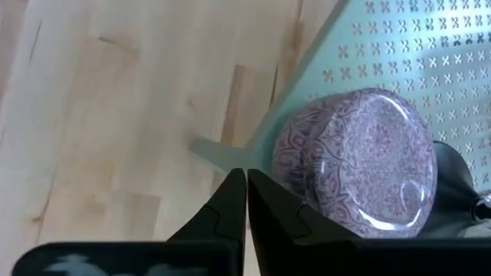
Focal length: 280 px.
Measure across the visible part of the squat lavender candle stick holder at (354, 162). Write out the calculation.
Actual span ≈ 6.3 cm
Edges: (293, 117), (434, 197)
Span in the image = √((434 − 293)² + (197 − 117)²) = 162 px
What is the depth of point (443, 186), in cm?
14.7
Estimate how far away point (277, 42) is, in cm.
28.8
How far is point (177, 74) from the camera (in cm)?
25.7
